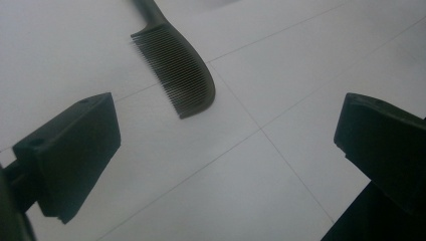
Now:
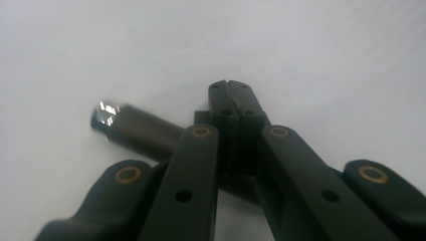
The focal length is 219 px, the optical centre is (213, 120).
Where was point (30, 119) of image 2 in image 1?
out of view
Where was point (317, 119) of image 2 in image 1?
[130, 16]
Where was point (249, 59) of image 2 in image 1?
out of view
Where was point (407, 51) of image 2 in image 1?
out of view
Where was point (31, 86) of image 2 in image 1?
out of view
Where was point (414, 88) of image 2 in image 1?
[175, 10]
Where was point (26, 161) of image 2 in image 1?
out of view
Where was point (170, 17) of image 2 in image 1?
out of view
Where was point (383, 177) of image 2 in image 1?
on the gripper
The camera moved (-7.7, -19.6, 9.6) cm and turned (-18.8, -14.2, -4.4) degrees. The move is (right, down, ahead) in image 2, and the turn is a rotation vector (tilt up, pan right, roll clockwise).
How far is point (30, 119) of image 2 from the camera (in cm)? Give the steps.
In image 1: out of view, so can't triangulate
Depth ≈ 10.8 cm
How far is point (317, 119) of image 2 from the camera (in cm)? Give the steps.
In image 1: (130, 16)
Lens distortion: small
With the camera's turn undone = (130, 16) rotated by (18.8, 14.2, 4.4) degrees = (188, -87)
Shift in y = -87 − 119 = -206 px
Pixels from centre = -87 − 120 = -207 px
Depth = (focal length × move down − pixels from centre × move ahead) ÷ shift = (219 × (-19.6) − (-207) × 9.6) ÷ (-206) = (-4292.4 − (-1987.2)) ÷ (-206) = -2305.2 ÷ (-206) = 11.2 cm
